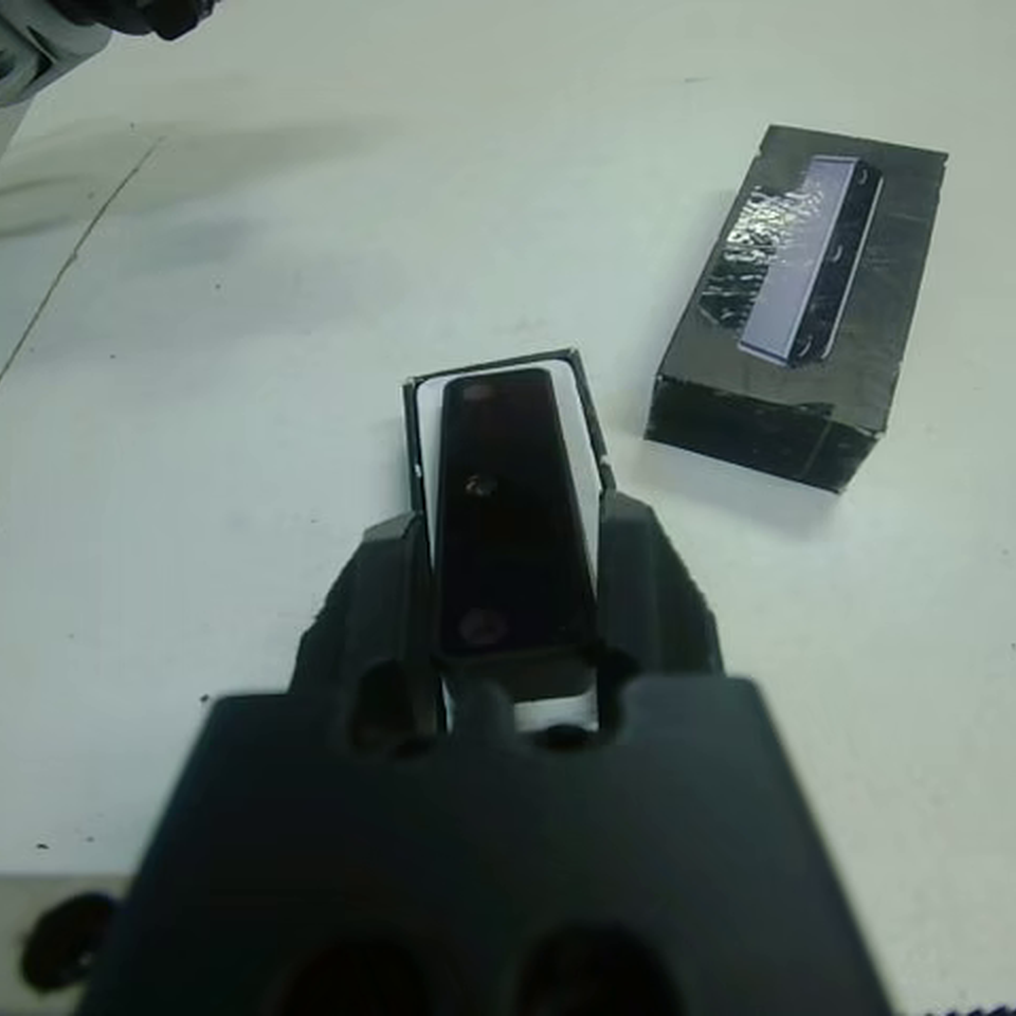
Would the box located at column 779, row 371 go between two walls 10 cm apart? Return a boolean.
True
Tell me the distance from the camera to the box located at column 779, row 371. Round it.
Depth: 15 cm.
